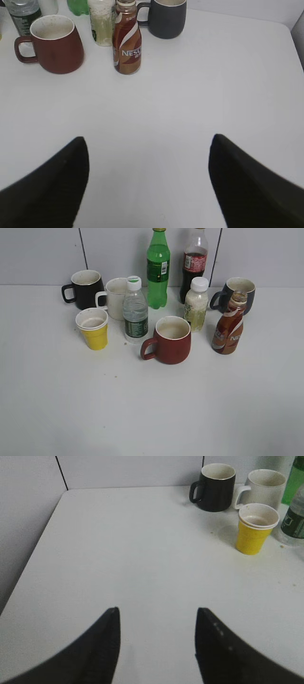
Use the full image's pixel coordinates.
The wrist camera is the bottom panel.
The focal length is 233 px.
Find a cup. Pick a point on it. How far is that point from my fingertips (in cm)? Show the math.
Where the fingertips would meet: at (157, 630), depth ~ 12.0 cm
Cup: at (255, 528), depth ~ 42.6 cm
Ahead = object depth - fingertip depth = 42.6 - 12.0 = 30.6 cm
Right of the fingertips ~ 18.4 cm
Down from the fingertips ~ -9.6 cm
Straight-line distance = sqrt(ahead**2 + right**2 + down**2) = sqrt(30.6**2 + 18.4**2 + (-9.6)**2) = 37.0 cm
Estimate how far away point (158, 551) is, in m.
0.499
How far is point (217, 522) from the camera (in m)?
0.559
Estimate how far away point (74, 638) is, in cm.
36.9
